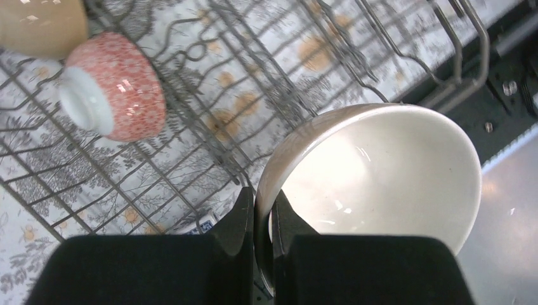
[INFO] the red-and-white patterned bowl @ [111, 91] breadth (centimeters): 9.5
[INFO] further back: the red-and-white patterned bowl @ [111, 91] or the beige bowl @ [374, 171]: red-and-white patterned bowl
